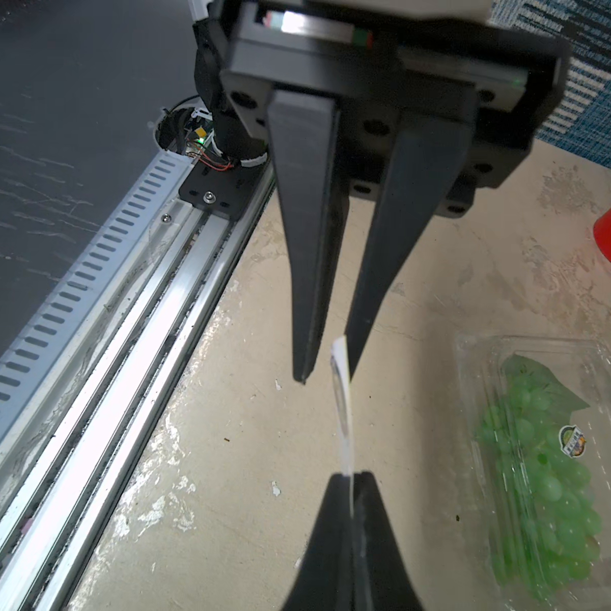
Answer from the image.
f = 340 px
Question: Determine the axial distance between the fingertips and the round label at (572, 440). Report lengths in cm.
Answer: 13.2 cm

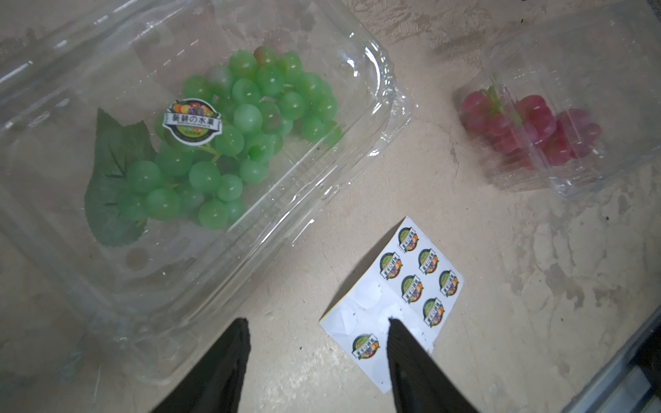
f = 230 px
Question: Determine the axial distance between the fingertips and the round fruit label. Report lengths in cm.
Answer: 4.8 cm

